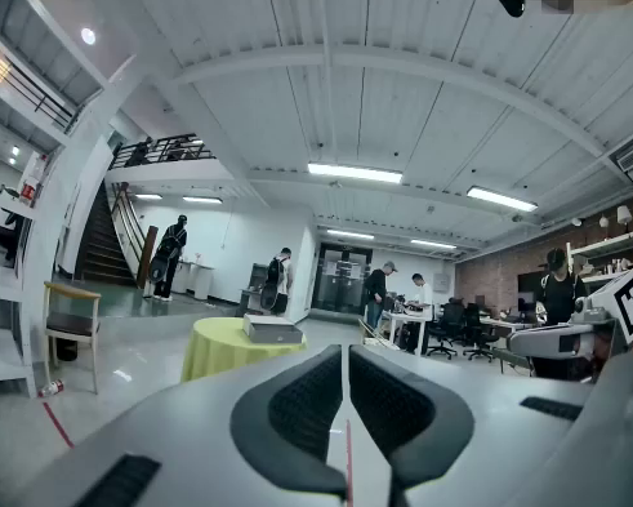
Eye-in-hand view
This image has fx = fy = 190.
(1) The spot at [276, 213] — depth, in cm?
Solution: Its depth is about 465.9 cm.
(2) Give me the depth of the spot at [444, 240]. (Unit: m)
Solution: 4.664 m, roughly.
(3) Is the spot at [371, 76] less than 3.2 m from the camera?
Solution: Yes
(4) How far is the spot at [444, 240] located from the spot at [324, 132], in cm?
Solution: About 434.9 cm.
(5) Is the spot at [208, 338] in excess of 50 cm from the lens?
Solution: Yes
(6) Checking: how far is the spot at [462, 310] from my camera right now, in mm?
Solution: Maybe 3196 mm.
